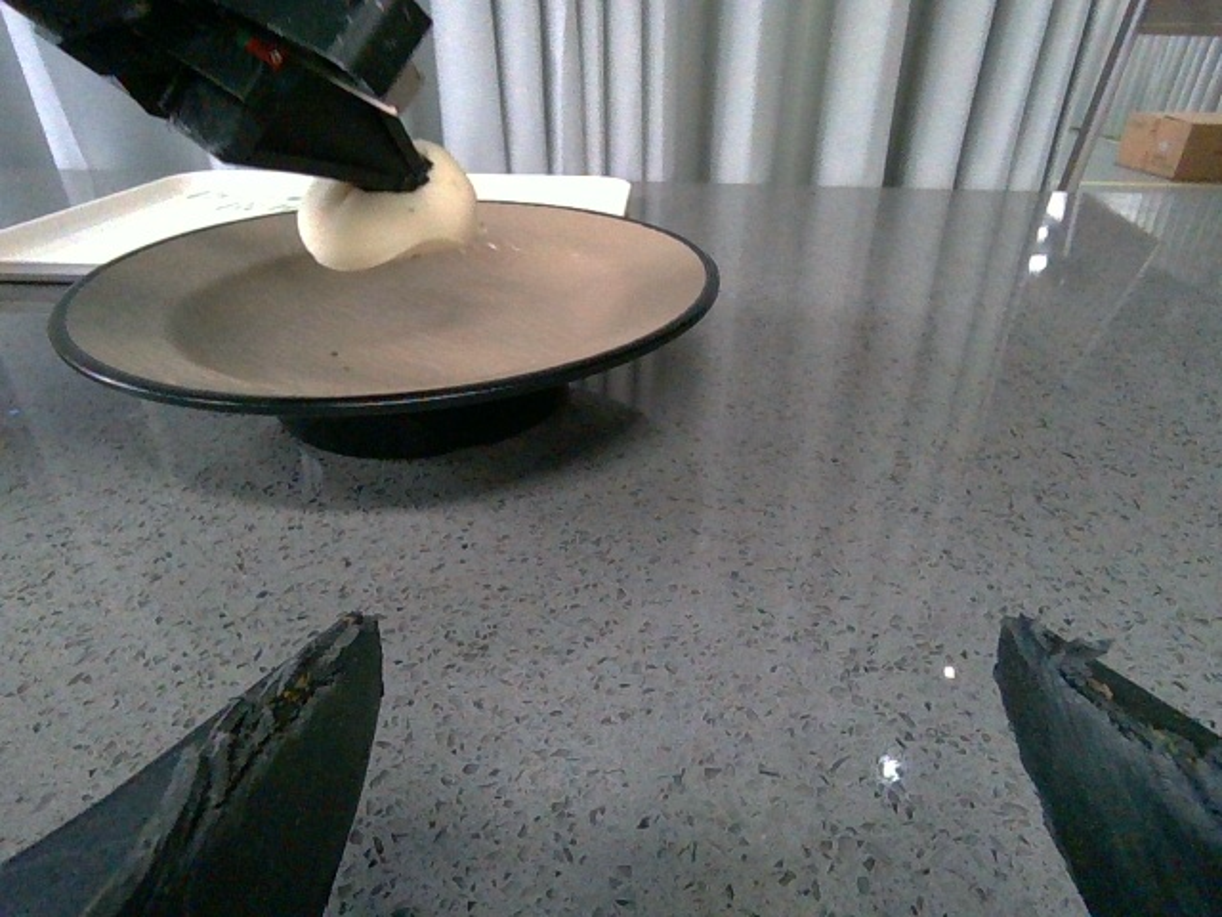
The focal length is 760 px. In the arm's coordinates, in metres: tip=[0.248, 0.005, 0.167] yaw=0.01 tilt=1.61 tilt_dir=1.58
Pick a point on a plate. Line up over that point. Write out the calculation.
Plate: at (218, 316)
Where the gripper would land: (668, 905)
Error right in the picture ≈ -0.156 m
Error up in the picture ≈ 0.197 m
Picture right, in the arm's axes = (cos(yaw), sin(yaw)) = (cos(0.01), sin(0.01)) = (1.000, 0.010)
Picture up, in the arm's axes = (-sin(yaw), cos(yaw)) = (-0.010, 1.000)
Move = error right * picture right + error up * picture up = -0.156 * (1.000, 0.010) + 0.197 * (-0.010, 1.000) = (-0.158, 0.195) m
New position = tip + move = (0.248, 0.005) + (-0.158, 0.195) = (0.090, 0.200) m
Length of the move = sqrt((-0.158)^2 + 0.195^2) = 0.251 m
Lined up to begin with (within 0.02 m)? 0.251 >= 0.02, so no
